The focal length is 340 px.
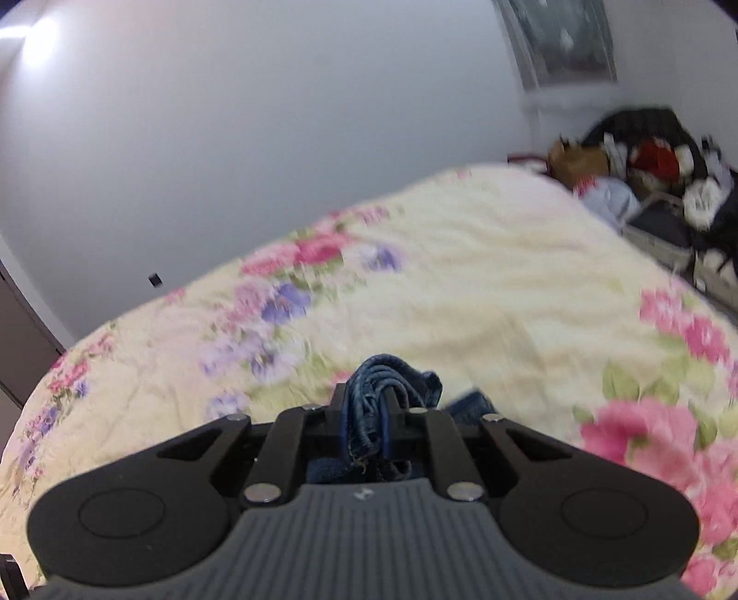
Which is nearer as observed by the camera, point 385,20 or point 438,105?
point 385,20

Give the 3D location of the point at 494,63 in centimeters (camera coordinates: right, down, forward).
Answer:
(71.2, -134.4, 144.1)

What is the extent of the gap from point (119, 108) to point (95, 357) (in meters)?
1.575

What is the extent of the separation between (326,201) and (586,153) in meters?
1.519

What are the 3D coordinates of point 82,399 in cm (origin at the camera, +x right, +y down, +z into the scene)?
(-70.8, 22.6, 63.6)

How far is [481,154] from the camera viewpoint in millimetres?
1765

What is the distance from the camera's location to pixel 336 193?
185.2 cm

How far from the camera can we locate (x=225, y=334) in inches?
23.88

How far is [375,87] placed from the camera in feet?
4.995

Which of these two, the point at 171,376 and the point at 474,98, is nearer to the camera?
the point at 171,376

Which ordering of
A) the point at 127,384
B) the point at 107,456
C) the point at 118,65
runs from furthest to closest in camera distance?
the point at 118,65 → the point at 127,384 → the point at 107,456

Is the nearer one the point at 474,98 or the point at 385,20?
the point at 385,20

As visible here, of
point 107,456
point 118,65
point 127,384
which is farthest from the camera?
point 118,65

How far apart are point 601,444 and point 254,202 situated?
1946mm

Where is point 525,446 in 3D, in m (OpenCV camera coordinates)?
(0.041, 0.034, 0.076)

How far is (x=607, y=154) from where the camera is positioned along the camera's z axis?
4.771 feet

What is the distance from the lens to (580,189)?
151.3 centimetres

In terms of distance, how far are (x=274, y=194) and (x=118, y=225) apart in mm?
1116

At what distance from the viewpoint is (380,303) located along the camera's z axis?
1.628ft

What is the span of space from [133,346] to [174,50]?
1648 millimetres

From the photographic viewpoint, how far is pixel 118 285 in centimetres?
206.5

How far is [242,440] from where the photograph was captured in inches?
3.19

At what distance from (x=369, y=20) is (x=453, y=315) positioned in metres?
1.714
